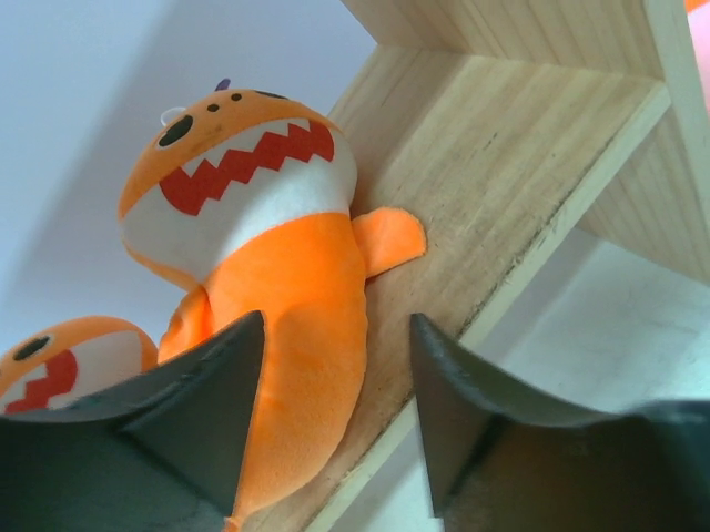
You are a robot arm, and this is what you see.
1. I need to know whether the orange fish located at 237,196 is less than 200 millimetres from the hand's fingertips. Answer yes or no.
yes
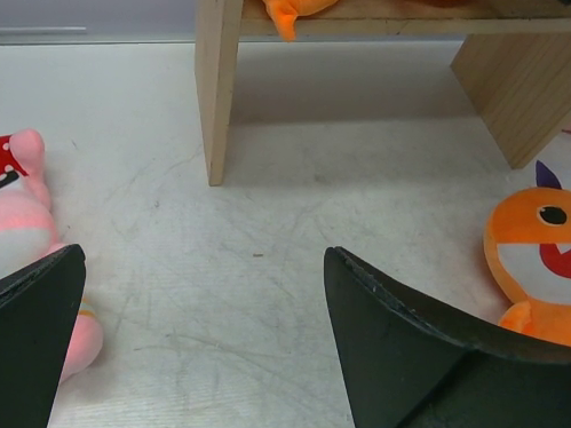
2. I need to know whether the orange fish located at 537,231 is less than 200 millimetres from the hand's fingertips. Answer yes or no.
no
